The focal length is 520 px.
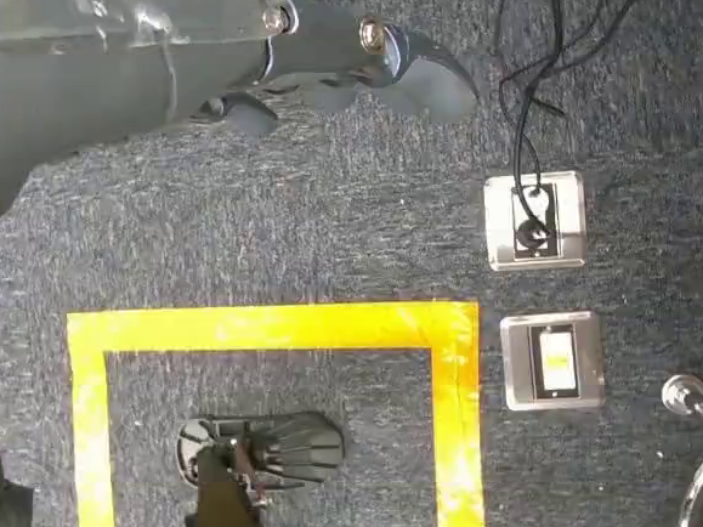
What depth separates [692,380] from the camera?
59.2cm

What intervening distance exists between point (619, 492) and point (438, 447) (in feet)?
0.719

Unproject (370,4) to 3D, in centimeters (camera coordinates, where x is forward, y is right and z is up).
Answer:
(67.2, 2.5, 33.4)

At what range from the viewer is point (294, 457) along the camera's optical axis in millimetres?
680

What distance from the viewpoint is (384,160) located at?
0.673m

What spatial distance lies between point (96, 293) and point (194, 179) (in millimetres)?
226

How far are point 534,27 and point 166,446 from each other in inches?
29.28

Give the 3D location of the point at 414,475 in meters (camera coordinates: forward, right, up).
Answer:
(0.666, 0.081, -0.274)

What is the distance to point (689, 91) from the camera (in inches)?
23.59

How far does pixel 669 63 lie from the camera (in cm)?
60.4

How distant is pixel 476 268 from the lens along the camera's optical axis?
649 mm

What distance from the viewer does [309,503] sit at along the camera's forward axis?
694 mm

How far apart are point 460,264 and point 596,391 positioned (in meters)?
0.222

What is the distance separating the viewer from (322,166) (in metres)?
0.689

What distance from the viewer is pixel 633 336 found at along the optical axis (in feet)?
2.004

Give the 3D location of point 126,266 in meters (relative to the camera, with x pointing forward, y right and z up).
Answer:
(0.748, -0.324, -0.005)

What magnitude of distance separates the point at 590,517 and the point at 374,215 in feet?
1.500

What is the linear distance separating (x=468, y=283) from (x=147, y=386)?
1.554ft
